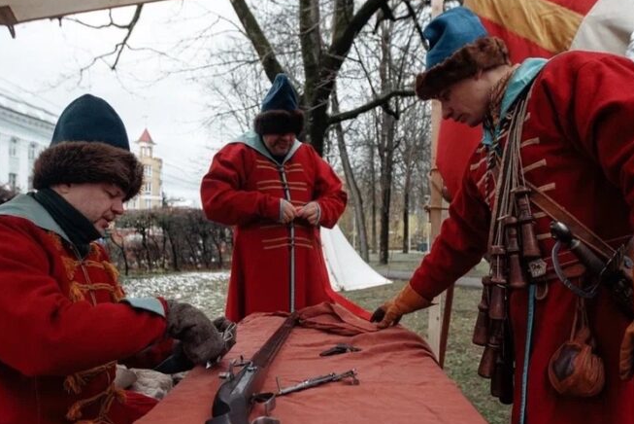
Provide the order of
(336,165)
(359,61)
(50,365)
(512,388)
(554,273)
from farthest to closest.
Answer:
(336,165) → (359,61) → (512,388) → (554,273) → (50,365)

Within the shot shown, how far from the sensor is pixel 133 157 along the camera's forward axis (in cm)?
183

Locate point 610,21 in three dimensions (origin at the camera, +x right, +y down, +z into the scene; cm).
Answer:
(162, -104, 280)

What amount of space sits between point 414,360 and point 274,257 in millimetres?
1845

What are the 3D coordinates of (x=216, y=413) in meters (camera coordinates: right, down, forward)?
(-0.26, 0.52, 1.22)

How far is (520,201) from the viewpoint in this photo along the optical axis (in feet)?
5.22

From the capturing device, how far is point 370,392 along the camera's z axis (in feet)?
4.78

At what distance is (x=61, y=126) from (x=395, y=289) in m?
9.00

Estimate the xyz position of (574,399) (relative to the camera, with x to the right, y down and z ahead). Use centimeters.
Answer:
(77, 56, 144)

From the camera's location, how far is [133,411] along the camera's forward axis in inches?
72.1

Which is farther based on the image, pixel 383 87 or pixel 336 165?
pixel 336 165

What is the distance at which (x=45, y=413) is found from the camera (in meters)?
1.44

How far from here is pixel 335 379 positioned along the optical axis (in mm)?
1564

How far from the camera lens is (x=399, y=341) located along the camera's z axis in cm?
199

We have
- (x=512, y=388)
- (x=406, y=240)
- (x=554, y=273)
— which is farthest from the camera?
(x=406, y=240)

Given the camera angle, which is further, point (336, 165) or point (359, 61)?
point (336, 165)

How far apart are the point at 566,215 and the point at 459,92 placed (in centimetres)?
59

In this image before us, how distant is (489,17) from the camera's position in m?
3.14

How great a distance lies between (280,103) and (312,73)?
486cm

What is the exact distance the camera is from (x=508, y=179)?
1669 mm

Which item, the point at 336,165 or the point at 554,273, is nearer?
the point at 554,273

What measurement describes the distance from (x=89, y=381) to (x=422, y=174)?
2311 cm

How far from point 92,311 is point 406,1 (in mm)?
7472
